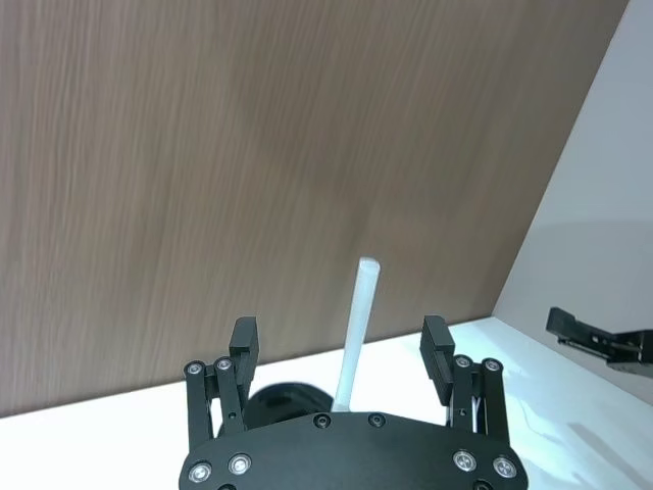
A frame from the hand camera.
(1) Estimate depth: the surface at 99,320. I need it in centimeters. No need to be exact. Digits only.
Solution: 30
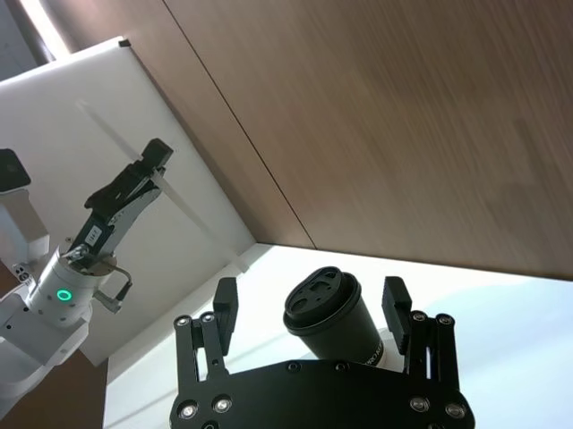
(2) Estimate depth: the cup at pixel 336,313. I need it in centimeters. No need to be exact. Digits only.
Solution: 34
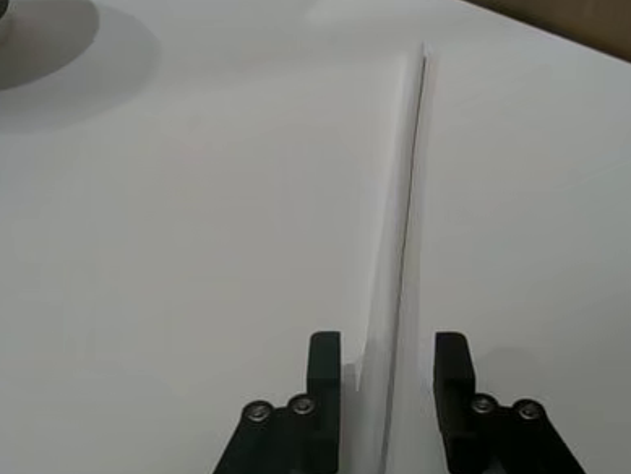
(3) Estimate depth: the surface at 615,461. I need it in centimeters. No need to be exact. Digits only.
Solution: 18
